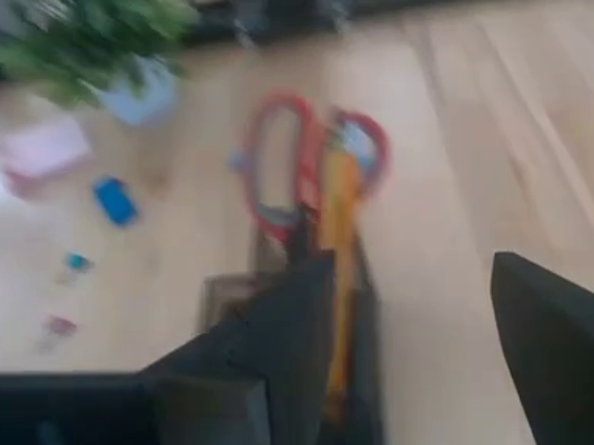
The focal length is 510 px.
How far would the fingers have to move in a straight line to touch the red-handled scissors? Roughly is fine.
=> 6 inches
